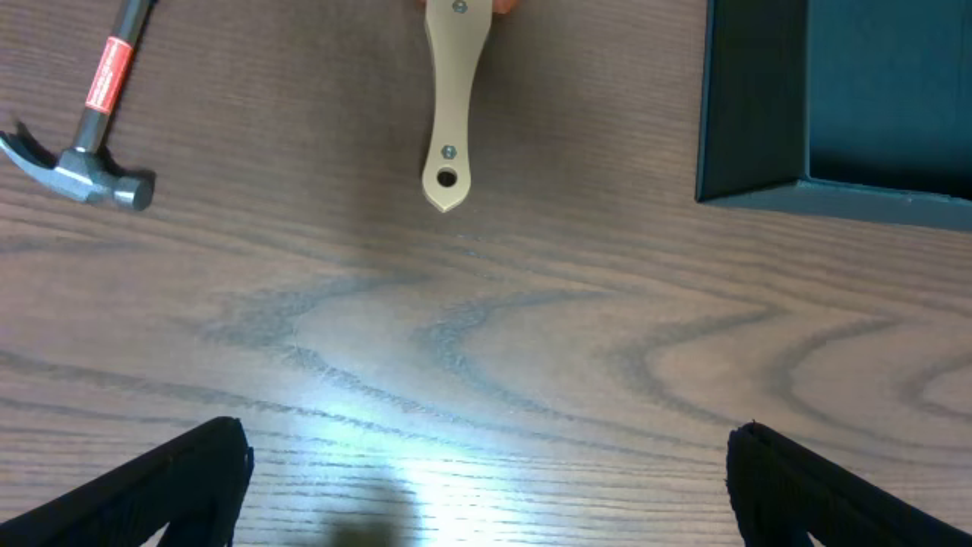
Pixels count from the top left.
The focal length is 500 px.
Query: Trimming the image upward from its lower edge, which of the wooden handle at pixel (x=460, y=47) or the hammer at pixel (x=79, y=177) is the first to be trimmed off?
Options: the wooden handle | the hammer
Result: the hammer
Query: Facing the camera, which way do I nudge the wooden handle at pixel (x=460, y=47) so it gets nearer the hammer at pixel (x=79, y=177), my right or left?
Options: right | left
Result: right
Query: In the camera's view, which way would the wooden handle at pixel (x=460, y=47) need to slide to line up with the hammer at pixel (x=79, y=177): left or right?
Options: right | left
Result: left
